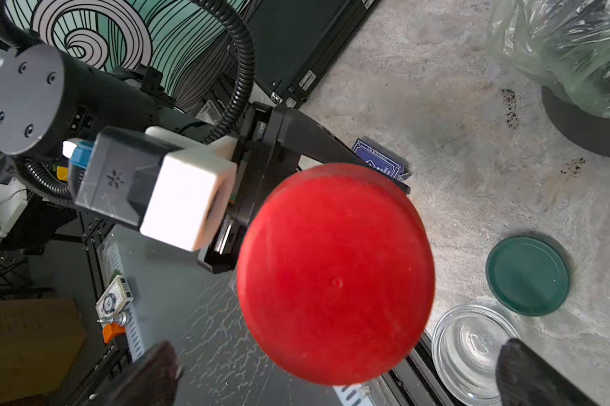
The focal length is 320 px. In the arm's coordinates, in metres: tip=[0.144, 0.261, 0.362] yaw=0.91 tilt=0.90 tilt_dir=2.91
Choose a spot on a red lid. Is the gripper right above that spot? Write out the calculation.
Red lid: at (335, 263)
Going straight down, the gripper lands at: (333, 356)
Offset right in the picture ≈ 0.005 m
Offset up in the picture ≈ 0.024 m
Picture right, in the arm's axes = (cos(yaw), sin(yaw)) = (cos(0.91), sin(0.91)) = (0.614, 0.790)
Picture up, in the arm's axes = (-sin(yaw), cos(yaw)) = (-0.790, 0.614)
Move = offset right × picture right + offset up × picture up = 0.005 × (0.614, 0.790) + 0.024 × (-0.790, 0.614) = (-0.016, 0.019) m
Target = tip + move = (0.144, 0.261) + (-0.016, 0.019) = (0.128, 0.280) m
Length of the move = √((-0.016)² + 0.019²) = 0.025 m
Lined up (within 0.02 m)? 0.025 ≥ 0.02, so no
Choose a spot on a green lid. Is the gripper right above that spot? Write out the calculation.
Green lid: at (525, 267)
Going straight down, the gripper lands at: (333, 356)
Offset right in the picture ≈ 0.065 m
Offset up in the picture ≈ 0.043 m
Picture right, in the arm's axes = (cos(yaw), sin(yaw)) = (cos(0.91), sin(0.91)) = (0.614, 0.790)
Picture up, in the arm's axes = (-sin(yaw), cos(yaw)) = (-0.790, 0.614)
Move = offset right × picture right + offset up × picture up = 0.065 × (0.614, 0.790) + 0.043 × (-0.790, 0.614) = (0.006, 0.078) m
Target = tip + move = (0.144, 0.261) + (0.006, 0.078) = (0.150, 0.339) m
Length of the move = √(0.006² + 0.078²) = 0.078 m
Lined up (within 0.02 m)? 0.078 ≥ 0.02, so no
